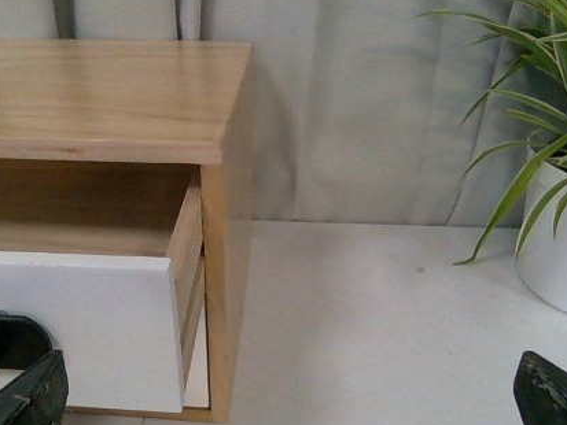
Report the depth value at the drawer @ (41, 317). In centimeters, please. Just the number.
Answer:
20.9
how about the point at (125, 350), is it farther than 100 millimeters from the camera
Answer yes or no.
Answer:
yes
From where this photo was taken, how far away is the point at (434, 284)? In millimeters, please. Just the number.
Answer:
547
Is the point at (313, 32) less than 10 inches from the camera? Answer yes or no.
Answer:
no
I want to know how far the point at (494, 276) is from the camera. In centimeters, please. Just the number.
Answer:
56.3
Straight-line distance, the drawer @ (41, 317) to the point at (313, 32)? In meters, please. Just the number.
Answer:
0.401
